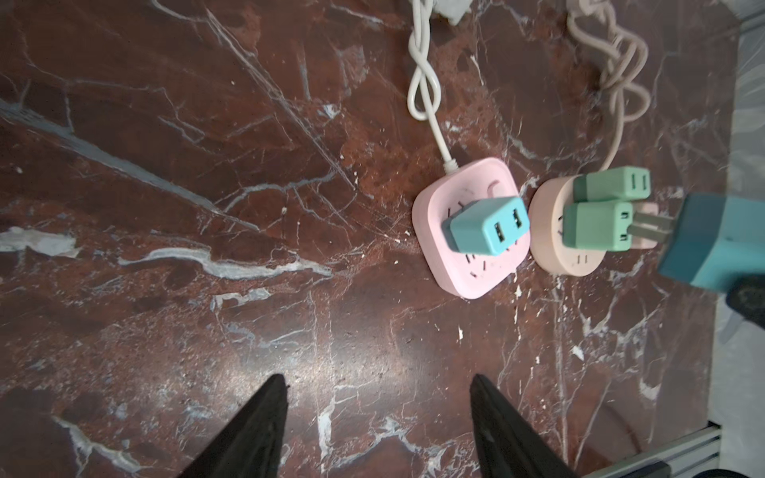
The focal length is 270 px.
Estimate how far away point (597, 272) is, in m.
0.346
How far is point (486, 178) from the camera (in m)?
0.229
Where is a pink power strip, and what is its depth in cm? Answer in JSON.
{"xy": [468, 274], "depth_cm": 22.3}
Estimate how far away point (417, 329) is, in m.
0.240
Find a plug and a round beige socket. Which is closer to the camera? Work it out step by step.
Plug: at (622, 183), depth ≈ 23.6 cm
Round beige socket: at (561, 259), depth ≈ 27.3 cm
Compare the depths: 23.6 < 27.3
Closer: plug
